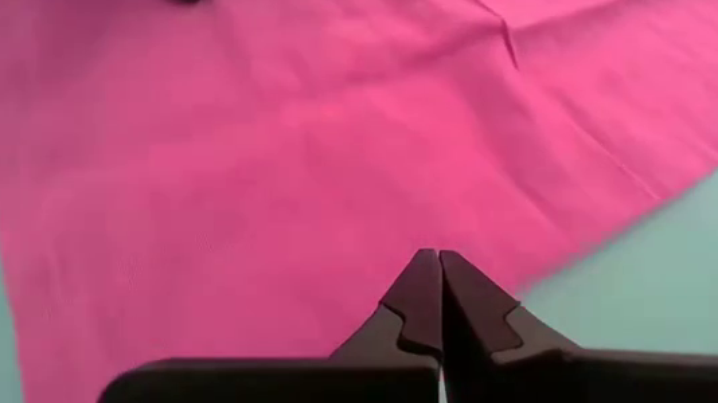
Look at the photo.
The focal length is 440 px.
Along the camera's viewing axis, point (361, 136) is 210 millimetres out.
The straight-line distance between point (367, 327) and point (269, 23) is 215 millimetres.
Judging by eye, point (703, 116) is 237 millimetres from the camera.
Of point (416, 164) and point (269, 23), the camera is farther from point (269, 23).
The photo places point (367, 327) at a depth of 67 millimetres.
